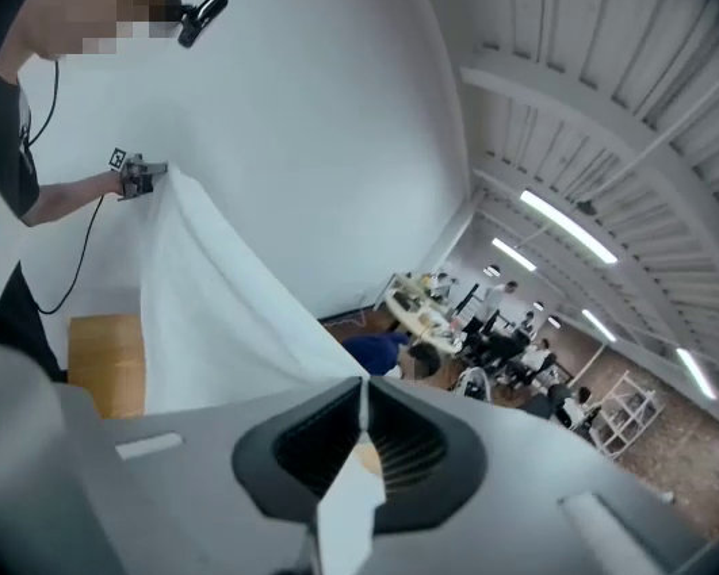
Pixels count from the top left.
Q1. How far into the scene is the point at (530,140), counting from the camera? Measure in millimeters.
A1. 1463 mm

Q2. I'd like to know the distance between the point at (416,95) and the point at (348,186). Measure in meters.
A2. 0.872 m

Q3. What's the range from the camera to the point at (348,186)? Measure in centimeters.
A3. 133.8 cm

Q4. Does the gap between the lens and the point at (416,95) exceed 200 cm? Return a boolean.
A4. false

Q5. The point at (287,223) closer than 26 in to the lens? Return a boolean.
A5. false

